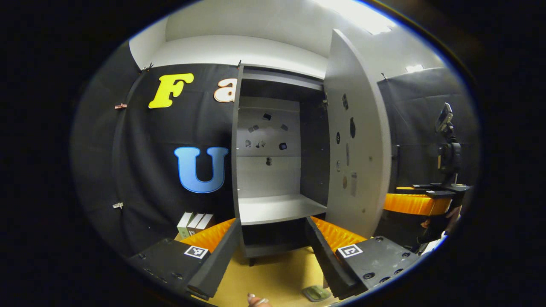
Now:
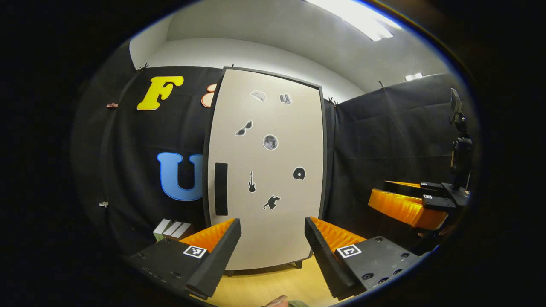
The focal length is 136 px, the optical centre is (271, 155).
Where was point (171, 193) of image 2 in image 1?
[190, 187]
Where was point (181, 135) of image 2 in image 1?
[197, 130]
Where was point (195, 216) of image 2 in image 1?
[216, 207]
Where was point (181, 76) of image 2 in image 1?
[190, 73]
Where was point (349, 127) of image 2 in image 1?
hidden
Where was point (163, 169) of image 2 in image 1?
[181, 163]
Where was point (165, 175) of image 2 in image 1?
[184, 170]
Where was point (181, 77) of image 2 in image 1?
[190, 75]
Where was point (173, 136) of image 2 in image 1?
[189, 130]
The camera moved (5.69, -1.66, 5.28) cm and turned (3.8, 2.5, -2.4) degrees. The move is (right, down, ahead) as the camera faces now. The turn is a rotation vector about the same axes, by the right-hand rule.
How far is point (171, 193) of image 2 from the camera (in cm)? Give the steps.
Same point in image 1: (190, 187)
Lens distortion: too large to triangulate
Estimated depth ~ 63.5 cm
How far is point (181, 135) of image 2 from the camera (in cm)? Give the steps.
Same point in image 1: (197, 130)
Lens distortion: too large to triangulate
Estimated depth ~ 70.5 cm
